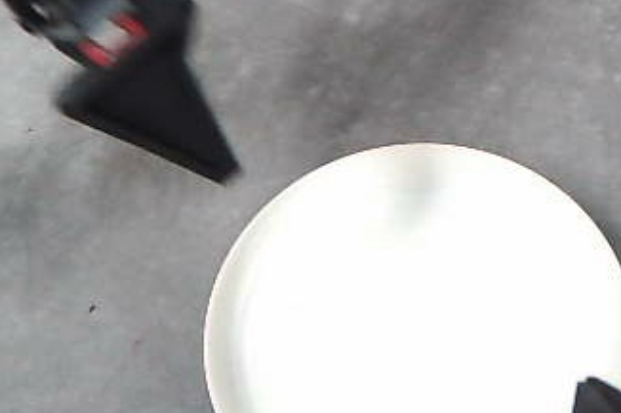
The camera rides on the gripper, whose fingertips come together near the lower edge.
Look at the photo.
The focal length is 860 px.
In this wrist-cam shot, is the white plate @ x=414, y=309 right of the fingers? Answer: yes
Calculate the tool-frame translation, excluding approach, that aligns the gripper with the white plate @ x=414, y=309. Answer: 81 mm to the right and 141 mm down
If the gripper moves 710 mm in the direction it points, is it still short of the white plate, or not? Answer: no
